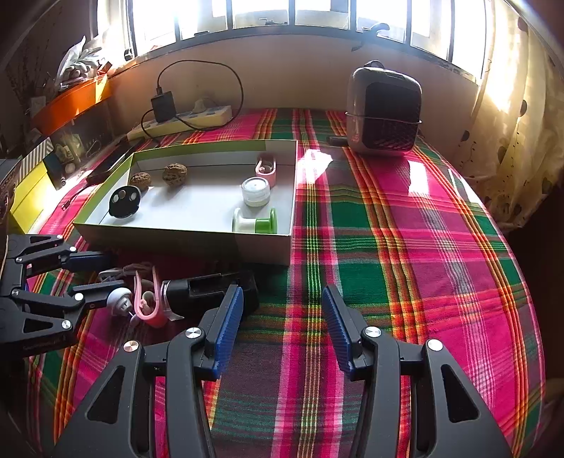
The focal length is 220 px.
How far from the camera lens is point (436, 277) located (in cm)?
15.0

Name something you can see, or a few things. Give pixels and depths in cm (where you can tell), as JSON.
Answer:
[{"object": "small heater", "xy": [384, 109], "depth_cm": 22.6}, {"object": "orange tray", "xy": [71, 102]}, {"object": "power strip", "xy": [190, 118], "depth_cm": 37.2}, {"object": "black bottle", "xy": [212, 289], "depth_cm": 12.9}]

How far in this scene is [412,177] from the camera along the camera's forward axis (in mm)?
254

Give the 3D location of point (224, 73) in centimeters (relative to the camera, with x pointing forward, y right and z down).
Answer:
(39.4, -13.2, -38.7)

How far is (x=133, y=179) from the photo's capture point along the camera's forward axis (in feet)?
0.720

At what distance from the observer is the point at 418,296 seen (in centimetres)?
14.1

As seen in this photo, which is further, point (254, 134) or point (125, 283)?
point (254, 134)

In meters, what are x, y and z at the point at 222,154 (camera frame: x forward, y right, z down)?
(0.250, -0.072, -0.102)

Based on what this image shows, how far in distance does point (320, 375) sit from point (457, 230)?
213mm

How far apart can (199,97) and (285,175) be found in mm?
400

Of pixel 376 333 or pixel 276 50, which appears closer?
pixel 376 333

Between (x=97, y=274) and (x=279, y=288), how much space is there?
17.3cm

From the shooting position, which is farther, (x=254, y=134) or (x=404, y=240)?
(x=254, y=134)

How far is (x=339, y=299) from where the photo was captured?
99 millimetres

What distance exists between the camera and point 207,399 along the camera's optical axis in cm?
10.0

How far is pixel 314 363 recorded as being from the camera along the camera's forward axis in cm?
11.7

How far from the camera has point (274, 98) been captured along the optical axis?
0.445m

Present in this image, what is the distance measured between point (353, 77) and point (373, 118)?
6.2 cm
